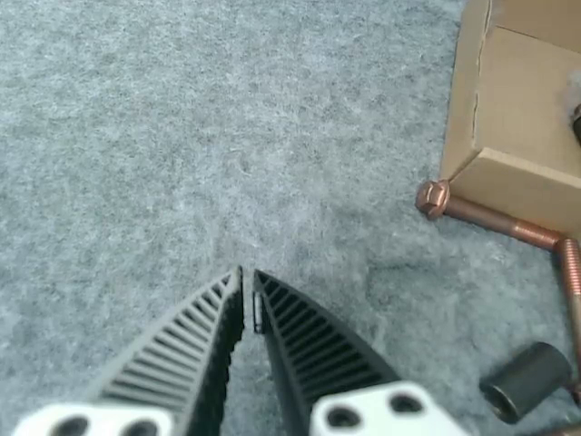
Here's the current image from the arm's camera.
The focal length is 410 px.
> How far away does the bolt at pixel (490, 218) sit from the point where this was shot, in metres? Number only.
0.201
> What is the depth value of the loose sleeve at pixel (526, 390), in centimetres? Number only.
15.9
